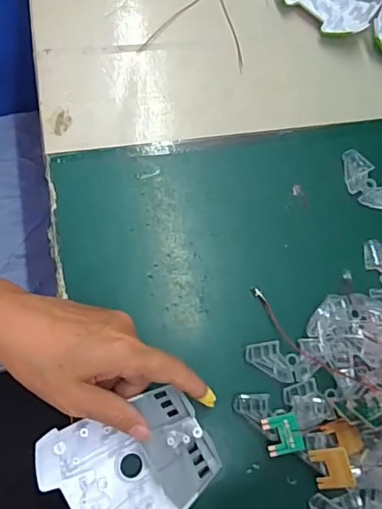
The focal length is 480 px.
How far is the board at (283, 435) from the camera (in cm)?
34.1
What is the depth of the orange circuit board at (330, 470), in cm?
33.4
